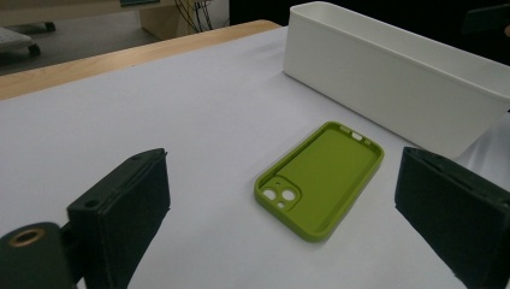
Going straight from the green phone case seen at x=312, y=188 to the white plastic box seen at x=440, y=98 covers 171 mm.
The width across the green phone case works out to 76 mm.
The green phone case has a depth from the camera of 249 mm.
